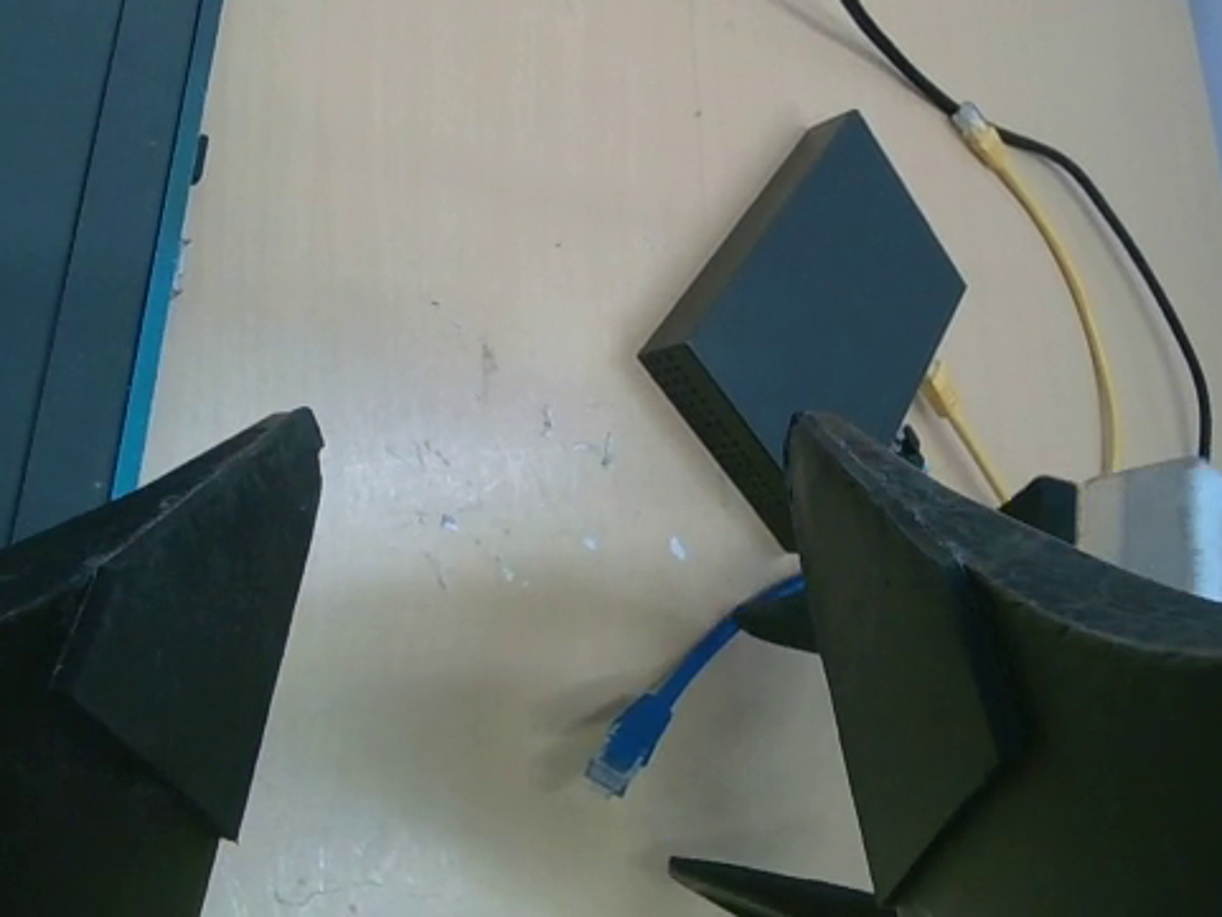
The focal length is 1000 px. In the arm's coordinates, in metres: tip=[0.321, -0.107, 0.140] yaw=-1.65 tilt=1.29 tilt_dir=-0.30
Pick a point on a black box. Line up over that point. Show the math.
Black box: at (824, 301)
Going straight down, the gripper lands at: (243, 521)
Error right in the picture: about 0.201 m
Error up in the picture: about 0.096 m
Picture right, in the arm's axes = (cos(yaw), sin(yaw)) = (cos(-1.65), sin(-1.65)) = (-0.079, -0.997)
Picture up, in the arm's axes = (-sin(yaw), cos(yaw)) = (0.997, -0.079)
Move = error right * picture right + error up * picture up = 0.201 * (-0.079, -0.997) + 0.096 * (0.997, -0.079) = (0.080, -0.208) m
Goal = tip + move = (0.321, -0.107) + (0.080, -0.208) = (0.401, -0.315) m
Length of the move = sqrt(0.080^2 + (-0.208)^2) = 0.223 m
Lined up already (within 0.02 m)? 0.223 >= 0.02, so no
